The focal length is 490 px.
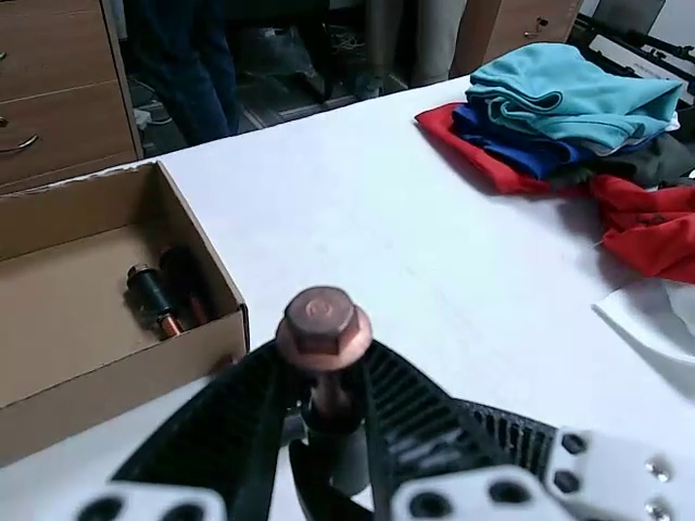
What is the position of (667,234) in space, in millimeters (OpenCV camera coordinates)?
(237, -20, 366)

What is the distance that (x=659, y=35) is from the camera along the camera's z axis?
7.134 feet

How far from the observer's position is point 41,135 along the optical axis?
1072 millimetres

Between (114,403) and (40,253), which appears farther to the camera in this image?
(40,253)

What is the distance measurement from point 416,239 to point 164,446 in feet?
1.094

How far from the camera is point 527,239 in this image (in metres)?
0.421

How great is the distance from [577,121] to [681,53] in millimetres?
2148

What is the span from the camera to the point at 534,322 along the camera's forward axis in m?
0.358

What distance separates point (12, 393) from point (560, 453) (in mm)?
292

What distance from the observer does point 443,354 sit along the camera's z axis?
1.082ft

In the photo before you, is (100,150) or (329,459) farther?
(100,150)

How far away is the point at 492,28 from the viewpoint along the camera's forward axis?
1.786 meters

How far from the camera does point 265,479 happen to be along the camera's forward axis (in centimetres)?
9.1

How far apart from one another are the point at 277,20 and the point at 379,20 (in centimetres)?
40.3

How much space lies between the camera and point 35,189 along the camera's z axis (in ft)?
1.057

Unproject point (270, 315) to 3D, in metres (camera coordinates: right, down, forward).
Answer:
(-0.053, 0.037, 0.337)

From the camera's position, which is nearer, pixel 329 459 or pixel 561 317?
pixel 329 459

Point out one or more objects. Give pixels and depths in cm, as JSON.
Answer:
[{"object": "white table", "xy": [413, 238], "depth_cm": 40.6}, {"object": "white sheet", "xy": [652, 315], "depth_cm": 37.4}]
